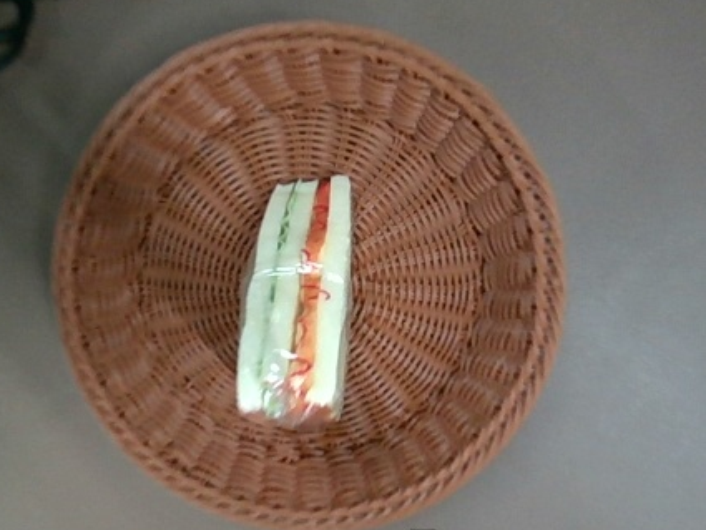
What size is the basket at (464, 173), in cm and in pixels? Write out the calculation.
Actual size ≈ 29.0 cm
Opposite edges: (279, 23), (338, 528)
Size in the image = sqrt((338 - 279)^2 + (528 - 23)^2) = 508 px
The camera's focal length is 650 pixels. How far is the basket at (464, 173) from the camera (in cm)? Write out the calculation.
Depth = focal length * actual size / size in the image = 650 * 29.0 / 508 = 37.1 cm
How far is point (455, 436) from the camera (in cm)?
38.7
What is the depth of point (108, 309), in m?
0.40
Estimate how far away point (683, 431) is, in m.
0.41
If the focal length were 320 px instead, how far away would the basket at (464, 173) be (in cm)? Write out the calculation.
Depth = focal length * actual size / size in the image = 320 * 29.0 / 508 = 18.3 cm
